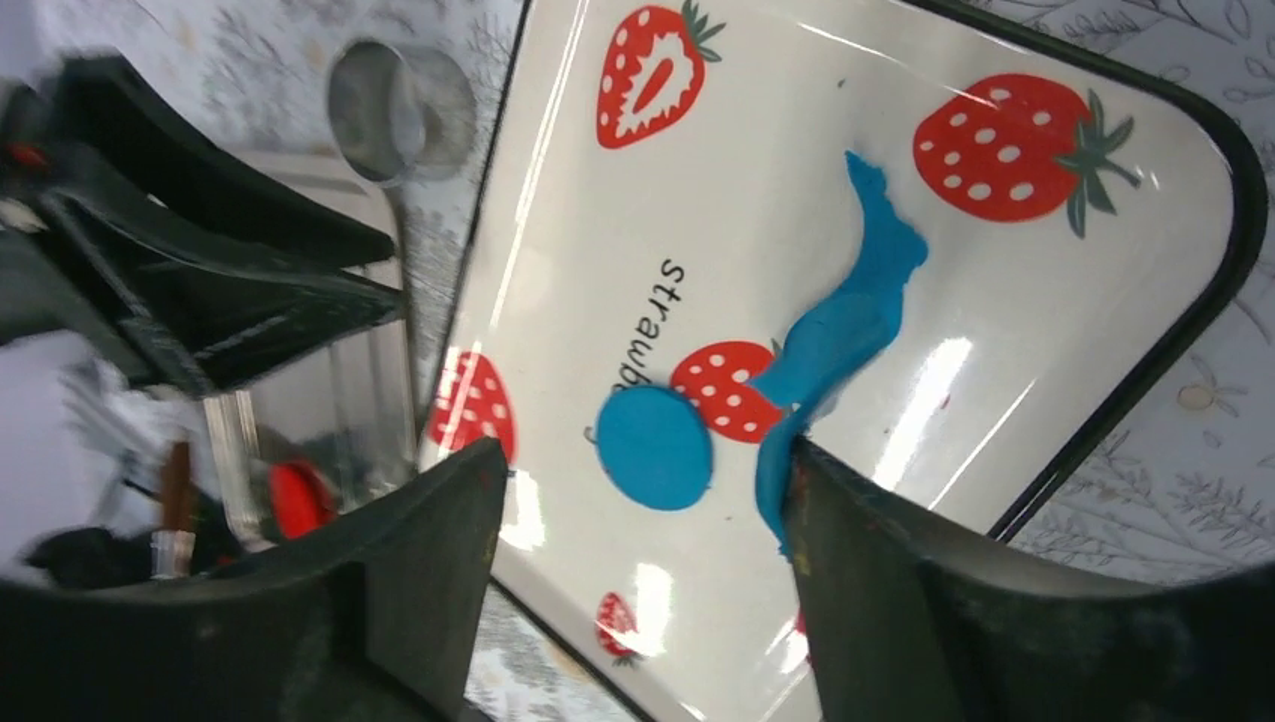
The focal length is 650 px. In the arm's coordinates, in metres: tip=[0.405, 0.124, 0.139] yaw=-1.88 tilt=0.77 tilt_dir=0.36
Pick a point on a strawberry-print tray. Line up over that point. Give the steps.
Strawberry-print tray: pixel (671, 229)
Spot straight below the gripper: (816, 331)
Offset right in the picture ~ -0.066 m
Offset up in the picture ~ 0.037 m
Picture right, in the arm's axes = (cos(yaw), sin(yaw)) = (cos(-1.88), sin(-1.88)) = (-0.304, -0.953)
Picture up, in the arm's axes = (-sin(yaw), cos(yaw)) = (0.953, -0.304)
Move = offset right * picture right + offset up * picture up = -0.066 * (-0.304, -0.953) + 0.037 * (0.953, -0.304) = (0.055, 0.052) m
New position = tip + move = (0.405, 0.124) + (0.055, 0.052) = (0.460, 0.176) m
Distance to move = sqrt(0.055**2 + 0.052**2) = 0.076 m
Lined up before moving (within 0.02 m)? 0.076 >= 0.02, so no
